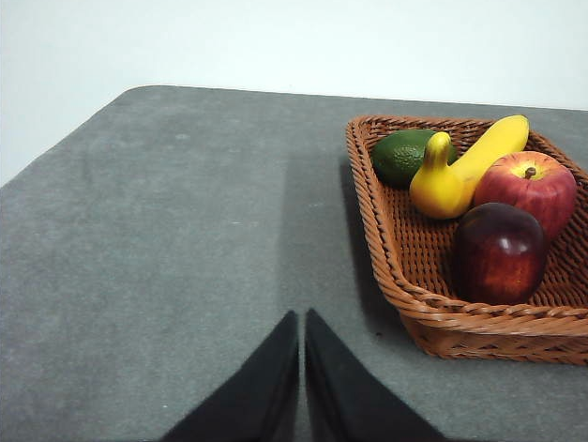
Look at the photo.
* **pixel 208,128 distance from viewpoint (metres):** 0.56
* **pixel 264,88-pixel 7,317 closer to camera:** pixel 7,317
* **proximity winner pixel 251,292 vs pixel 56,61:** pixel 251,292
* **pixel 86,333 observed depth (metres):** 0.26
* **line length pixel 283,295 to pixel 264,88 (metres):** 0.48
